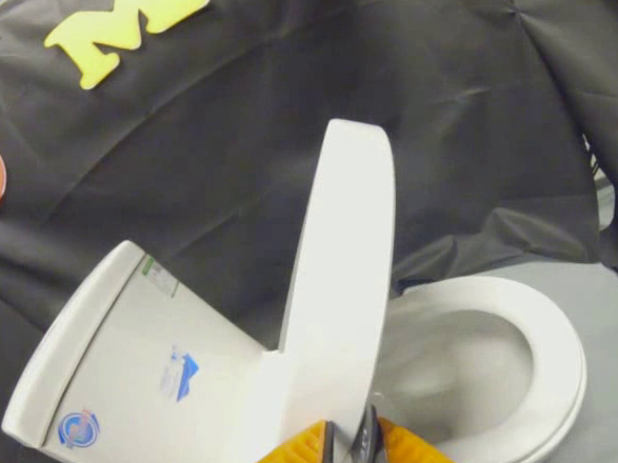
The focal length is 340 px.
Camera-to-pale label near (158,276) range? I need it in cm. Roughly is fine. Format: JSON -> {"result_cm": 43}
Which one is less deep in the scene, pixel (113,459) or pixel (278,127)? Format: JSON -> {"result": "pixel (113,459)"}
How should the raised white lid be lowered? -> It should be held near its free edge and lowered slowly so that it does not slam.
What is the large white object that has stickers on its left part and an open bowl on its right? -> It is a toilet.
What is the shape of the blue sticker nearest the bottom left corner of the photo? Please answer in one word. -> Round
